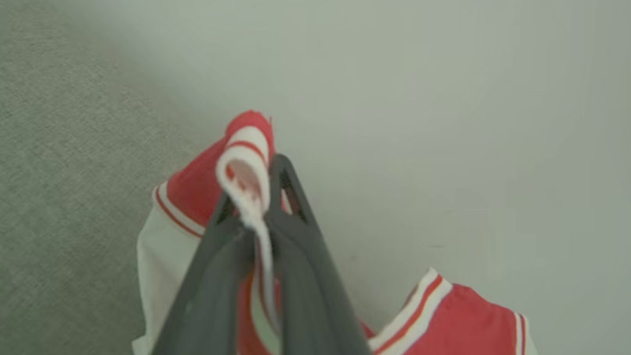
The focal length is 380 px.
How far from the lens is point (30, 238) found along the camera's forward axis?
0.132 meters

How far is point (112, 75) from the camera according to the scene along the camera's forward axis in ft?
0.677

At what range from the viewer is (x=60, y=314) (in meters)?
0.131

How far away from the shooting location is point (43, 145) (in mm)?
151

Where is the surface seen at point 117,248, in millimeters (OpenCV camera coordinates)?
(-86, 32, 161)

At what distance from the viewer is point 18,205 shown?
5.23 inches

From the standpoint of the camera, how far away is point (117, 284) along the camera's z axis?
6.05 inches

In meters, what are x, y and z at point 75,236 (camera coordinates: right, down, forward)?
(-0.098, 0.025, 0.147)

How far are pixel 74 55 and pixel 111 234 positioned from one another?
0.106 metres

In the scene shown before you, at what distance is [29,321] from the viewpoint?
12.2 cm

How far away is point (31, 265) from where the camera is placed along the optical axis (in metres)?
0.129

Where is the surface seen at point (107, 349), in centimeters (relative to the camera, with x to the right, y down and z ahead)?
(-7.7, 6.5, 14.0)

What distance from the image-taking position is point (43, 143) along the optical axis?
0.498ft
